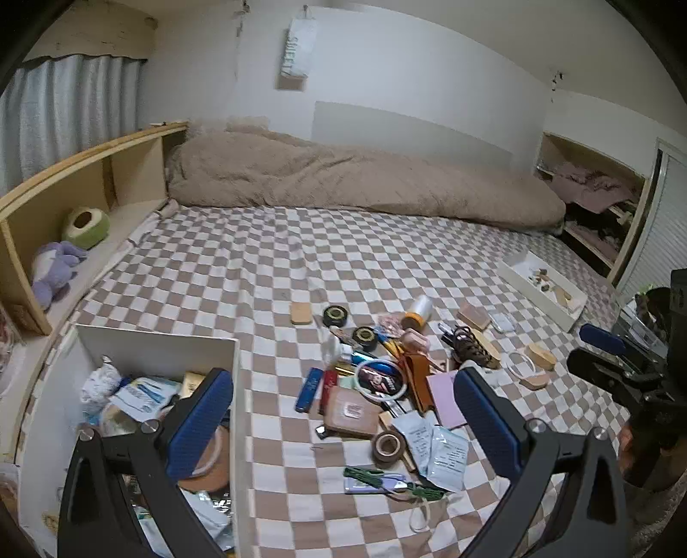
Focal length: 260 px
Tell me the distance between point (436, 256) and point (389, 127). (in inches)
28.9 inches

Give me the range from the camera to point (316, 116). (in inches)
38.9 inches

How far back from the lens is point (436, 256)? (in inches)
30.0 inches

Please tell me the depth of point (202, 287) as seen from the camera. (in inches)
20.2 inches

